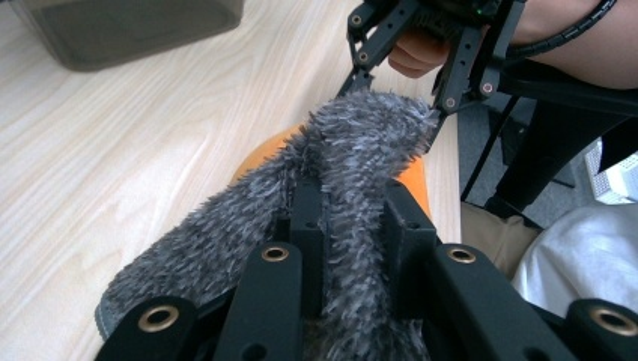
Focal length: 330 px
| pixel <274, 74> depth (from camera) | 35 centimeters |
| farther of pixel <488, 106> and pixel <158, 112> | Pixel <488, 106> |
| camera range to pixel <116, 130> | 27 centimeters |
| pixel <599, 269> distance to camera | 29 centimeters |
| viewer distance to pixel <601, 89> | 35 centimeters |
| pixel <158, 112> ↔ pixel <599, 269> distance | 42 centimeters |
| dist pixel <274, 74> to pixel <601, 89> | 35 centimeters |
